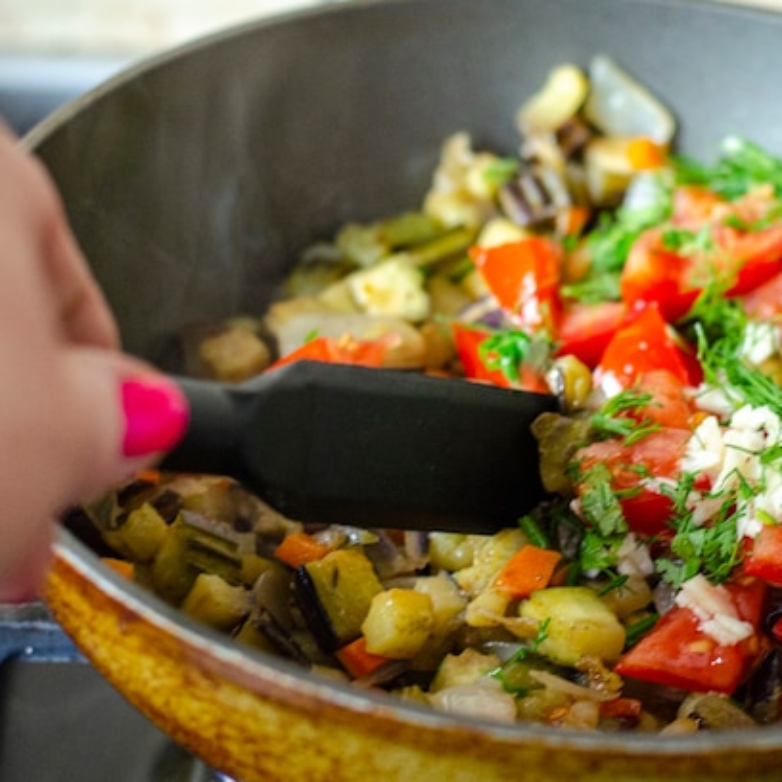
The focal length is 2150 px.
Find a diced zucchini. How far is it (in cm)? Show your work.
Location: (574, 625)
Opposite edges: (526, 600), (621, 648)
Size in the image = sqrt((621 - 526)^2 + (648 - 600)^2) = 106 px
Physical size ≈ 2.4 cm
Distance from the camera = focal length * physical size / size in the image = 2150 * 2.4 / 106 = 48.7 cm
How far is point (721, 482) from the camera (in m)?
0.504
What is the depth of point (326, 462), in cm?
45.2
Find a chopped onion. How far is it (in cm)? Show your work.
Location: (625, 104)
Opposite edges: (589, 75), (669, 140)
Size in the image = sqrt((669 - 589)^2 + (140 - 75)^2) = 103 px
Physical size ≈ 3.1 cm
Distance from the camera = focal length * physical size / size in the image = 2150 * 3.1 / 103 = 64.7 cm
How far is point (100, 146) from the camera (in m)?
0.555
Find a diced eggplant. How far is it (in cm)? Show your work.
Location: (336, 595)
Opposite edges: (324, 648), (347, 549)
Size in the image = sqrt((347 - 324)^2 + (648 - 549)^2) = 102 px
Physical size ≈ 2.4 cm
Distance from the camera = focal length * physical size / size in the image = 2150 * 2.4 / 102 = 50.6 cm
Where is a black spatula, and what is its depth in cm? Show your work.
Location: (368, 447)
Opposite edges: (188, 428), (537, 462)
Size in the image = sqrt((537 - 188)^2 + (462 - 428)^2) = 351 px
Physical size ≈ 7.6 cm
Distance from the camera = focal length * physical size / size in the image = 2150 * 7.6 / 351 = 46.6 cm
